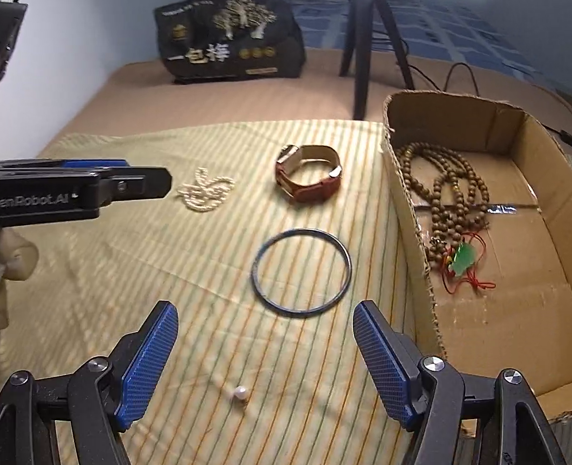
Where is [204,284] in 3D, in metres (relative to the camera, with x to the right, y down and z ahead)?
(-0.059, 0.038, 0.207)

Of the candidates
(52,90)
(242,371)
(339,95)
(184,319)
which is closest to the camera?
(242,371)

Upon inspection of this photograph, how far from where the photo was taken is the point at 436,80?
364 mm

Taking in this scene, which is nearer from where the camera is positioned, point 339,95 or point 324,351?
point 324,351

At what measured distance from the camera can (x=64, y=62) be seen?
38.7cm

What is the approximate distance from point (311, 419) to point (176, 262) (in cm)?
15.1

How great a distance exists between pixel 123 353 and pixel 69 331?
182 millimetres

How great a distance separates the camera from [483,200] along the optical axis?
0.206m

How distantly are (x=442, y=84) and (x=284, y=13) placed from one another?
0.247 m

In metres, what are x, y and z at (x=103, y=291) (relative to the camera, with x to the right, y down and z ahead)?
(-0.152, 0.051, 0.211)

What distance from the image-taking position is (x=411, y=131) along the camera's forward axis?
9.66 inches

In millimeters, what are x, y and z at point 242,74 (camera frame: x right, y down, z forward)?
(-64, -241, 404)

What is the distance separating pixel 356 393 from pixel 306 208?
145mm

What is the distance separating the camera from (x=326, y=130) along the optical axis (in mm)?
297

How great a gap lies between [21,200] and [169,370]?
14.2 centimetres

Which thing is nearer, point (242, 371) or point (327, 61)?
point (242, 371)

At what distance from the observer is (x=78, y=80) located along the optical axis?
0.436 m

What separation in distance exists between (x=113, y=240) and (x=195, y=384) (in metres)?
0.158

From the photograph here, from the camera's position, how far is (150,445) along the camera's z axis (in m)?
0.138

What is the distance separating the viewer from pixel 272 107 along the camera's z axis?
1.138ft

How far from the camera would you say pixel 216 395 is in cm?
15.9

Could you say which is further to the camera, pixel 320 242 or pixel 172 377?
pixel 320 242

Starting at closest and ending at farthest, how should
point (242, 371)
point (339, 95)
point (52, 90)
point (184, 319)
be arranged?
point (242, 371)
point (184, 319)
point (339, 95)
point (52, 90)
